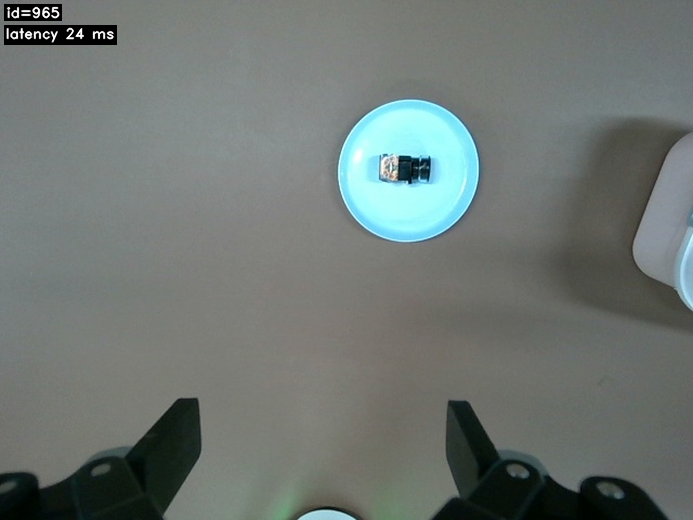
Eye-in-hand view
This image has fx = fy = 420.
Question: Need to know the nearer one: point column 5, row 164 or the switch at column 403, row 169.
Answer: the switch at column 403, row 169

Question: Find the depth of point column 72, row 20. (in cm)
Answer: 57.8 cm

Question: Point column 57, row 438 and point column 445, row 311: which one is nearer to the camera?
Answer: point column 445, row 311

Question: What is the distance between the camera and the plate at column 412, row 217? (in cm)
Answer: 57.7 cm

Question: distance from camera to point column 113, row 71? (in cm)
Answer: 58.5 cm

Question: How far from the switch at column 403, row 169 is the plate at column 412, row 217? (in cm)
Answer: 7.0 cm

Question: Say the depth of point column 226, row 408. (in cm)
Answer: 66.9 cm

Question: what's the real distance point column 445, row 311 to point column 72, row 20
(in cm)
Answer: 66.3 cm

